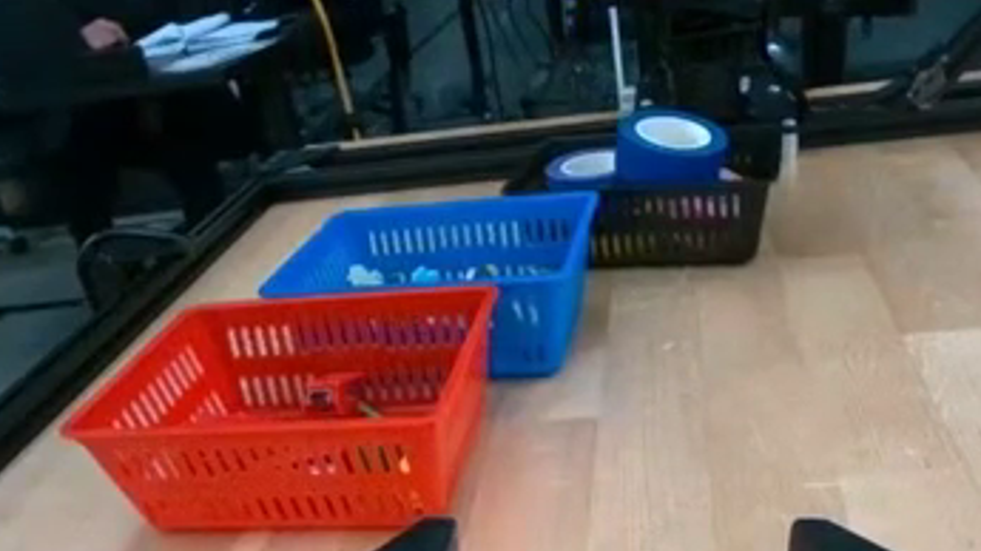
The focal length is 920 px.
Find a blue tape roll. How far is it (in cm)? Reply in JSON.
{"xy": [675, 146], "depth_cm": 52.0}
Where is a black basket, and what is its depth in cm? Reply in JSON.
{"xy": [661, 222], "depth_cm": 52.0}
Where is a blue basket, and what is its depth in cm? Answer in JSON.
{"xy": [516, 237], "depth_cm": 51.1}
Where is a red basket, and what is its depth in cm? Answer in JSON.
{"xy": [226, 458], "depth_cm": 34.4}
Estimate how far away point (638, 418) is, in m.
0.40
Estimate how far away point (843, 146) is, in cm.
68.9
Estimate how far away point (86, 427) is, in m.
0.35
